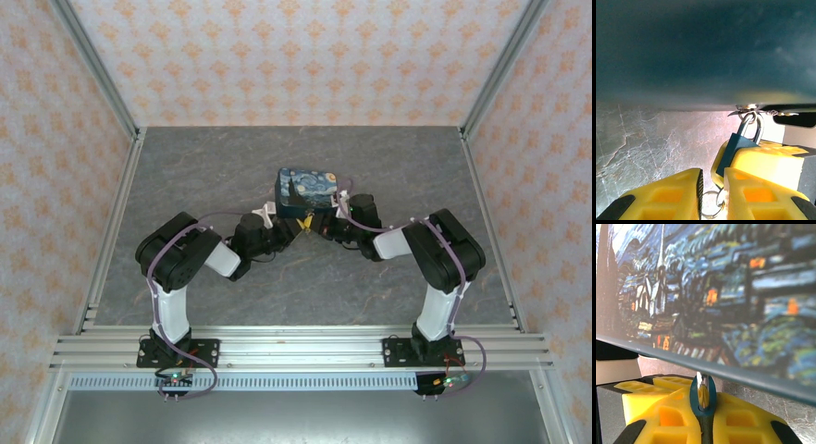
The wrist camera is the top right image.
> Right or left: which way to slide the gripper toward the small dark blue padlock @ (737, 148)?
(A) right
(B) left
(A)
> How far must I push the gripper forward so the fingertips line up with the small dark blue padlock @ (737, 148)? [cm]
1.0cm.
